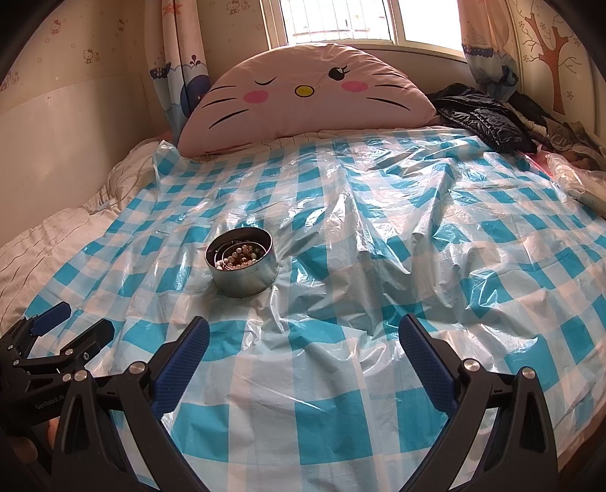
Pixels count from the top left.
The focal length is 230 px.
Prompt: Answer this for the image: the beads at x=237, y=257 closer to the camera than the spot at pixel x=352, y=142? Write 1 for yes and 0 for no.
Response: 1

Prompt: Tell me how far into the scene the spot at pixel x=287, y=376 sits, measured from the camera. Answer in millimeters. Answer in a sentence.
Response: The depth of the spot at pixel x=287, y=376 is 183 millimeters.

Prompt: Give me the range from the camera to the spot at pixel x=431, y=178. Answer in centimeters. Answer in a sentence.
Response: The spot at pixel x=431, y=178 sits 40.9 centimeters from the camera.

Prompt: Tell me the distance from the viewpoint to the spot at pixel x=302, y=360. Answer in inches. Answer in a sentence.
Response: The depth of the spot at pixel x=302, y=360 is 7.7 inches.

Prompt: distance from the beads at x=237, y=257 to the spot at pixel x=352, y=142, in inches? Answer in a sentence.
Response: The distance from the beads at x=237, y=257 to the spot at pixel x=352, y=142 is 23.9 inches.

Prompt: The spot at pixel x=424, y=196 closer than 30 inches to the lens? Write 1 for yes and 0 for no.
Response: 1

